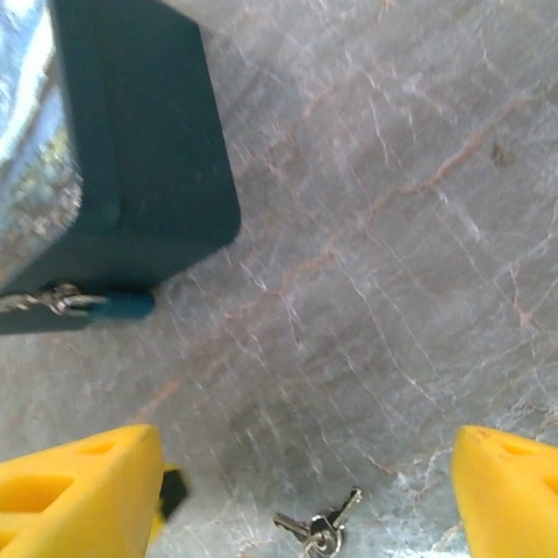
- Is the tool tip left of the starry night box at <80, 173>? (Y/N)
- N
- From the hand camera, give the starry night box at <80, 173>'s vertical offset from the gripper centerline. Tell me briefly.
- Approximately 39 mm up.
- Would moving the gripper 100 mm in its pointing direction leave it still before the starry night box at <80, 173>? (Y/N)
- N
